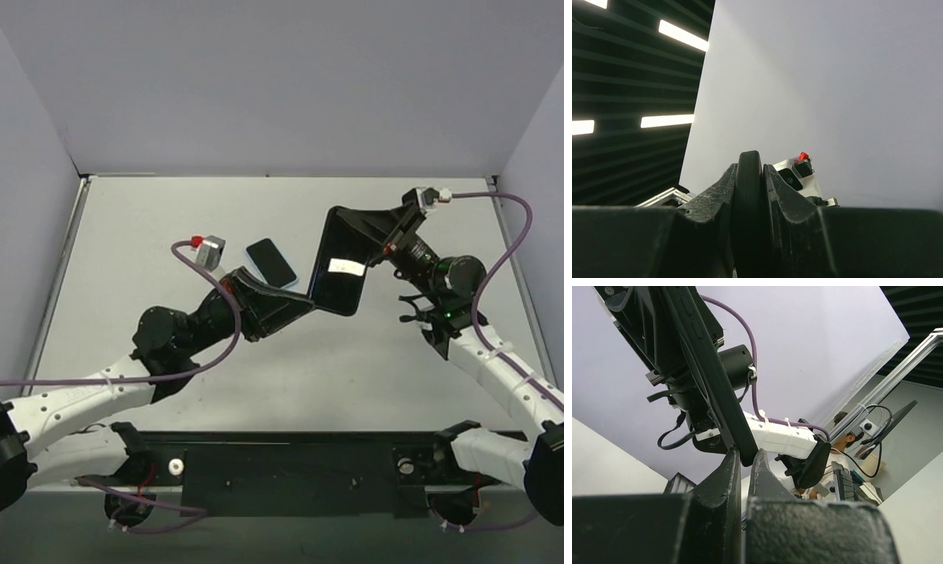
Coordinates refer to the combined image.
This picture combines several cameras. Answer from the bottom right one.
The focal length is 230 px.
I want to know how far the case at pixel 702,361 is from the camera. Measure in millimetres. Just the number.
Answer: 127
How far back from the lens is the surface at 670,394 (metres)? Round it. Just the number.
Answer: 0.27
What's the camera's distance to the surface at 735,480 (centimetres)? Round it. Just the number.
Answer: 9
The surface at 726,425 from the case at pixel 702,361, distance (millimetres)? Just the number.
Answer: 39
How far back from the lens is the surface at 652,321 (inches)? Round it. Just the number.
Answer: 7
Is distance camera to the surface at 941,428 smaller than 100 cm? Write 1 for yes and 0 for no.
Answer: 0
